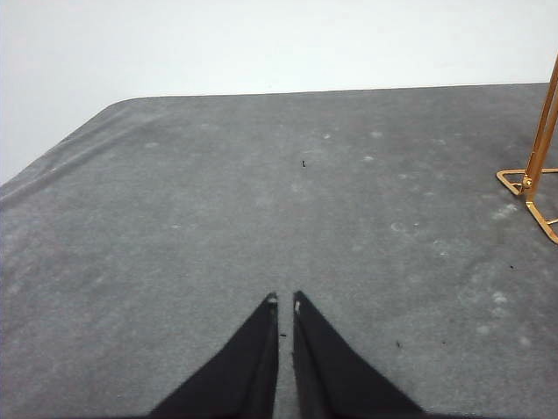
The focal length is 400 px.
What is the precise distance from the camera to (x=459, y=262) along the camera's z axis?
30.8cm

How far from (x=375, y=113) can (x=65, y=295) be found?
46.2 centimetres

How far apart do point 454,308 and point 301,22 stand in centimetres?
53.1

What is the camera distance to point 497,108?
57.1cm

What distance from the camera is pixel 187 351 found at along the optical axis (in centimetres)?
25.6

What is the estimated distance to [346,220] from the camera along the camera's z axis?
36.5cm

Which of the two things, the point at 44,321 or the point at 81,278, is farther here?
the point at 81,278

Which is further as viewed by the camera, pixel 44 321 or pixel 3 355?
pixel 44 321

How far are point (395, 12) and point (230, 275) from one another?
0.526m

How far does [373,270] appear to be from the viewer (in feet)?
1.007

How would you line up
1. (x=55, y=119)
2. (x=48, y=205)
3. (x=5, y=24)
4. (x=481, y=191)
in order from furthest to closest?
(x=55, y=119) > (x=5, y=24) > (x=48, y=205) > (x=481, y=191)

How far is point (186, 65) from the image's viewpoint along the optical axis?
692 millimetres

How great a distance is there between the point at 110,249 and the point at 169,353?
0.448 ft

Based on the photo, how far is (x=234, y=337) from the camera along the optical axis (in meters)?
0.095

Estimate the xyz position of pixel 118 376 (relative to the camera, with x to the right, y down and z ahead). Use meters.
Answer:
(-0.097, 0.101, 0.244)

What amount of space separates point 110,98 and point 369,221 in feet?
1.886

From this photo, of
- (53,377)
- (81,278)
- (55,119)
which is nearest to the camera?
(53,377)

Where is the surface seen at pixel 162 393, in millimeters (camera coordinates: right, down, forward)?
(-67, 106, 233)

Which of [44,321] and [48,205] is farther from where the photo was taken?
[48,205]

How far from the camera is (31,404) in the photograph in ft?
0.760

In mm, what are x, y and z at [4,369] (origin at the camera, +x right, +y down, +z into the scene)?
(-173, 101, 254)

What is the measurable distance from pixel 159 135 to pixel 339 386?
0.546 meters

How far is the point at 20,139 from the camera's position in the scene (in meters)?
0.783
